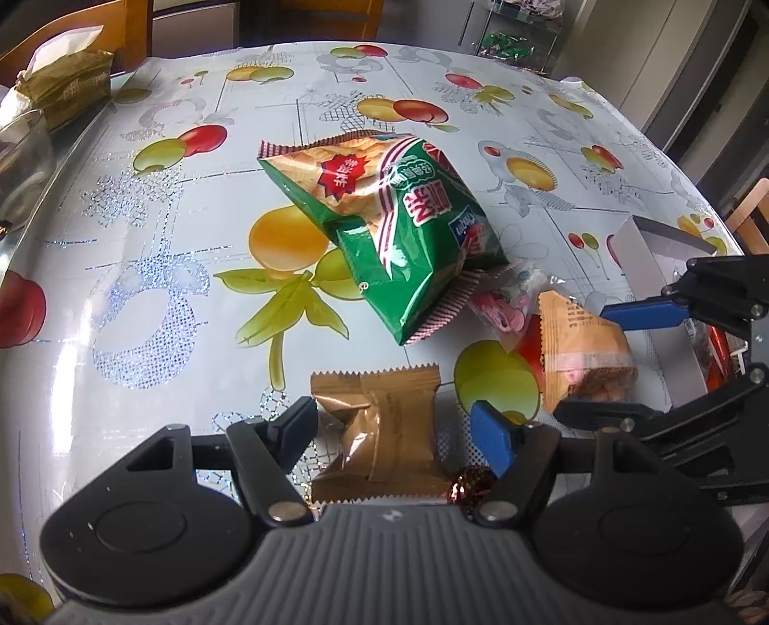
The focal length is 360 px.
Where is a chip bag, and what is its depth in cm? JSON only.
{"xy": [388, 198], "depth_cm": 15.7}
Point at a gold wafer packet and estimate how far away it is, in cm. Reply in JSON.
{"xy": [385, 411], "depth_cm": 13.7}
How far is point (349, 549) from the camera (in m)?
0.049
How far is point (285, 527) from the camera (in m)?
0.056
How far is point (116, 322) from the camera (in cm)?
16.4
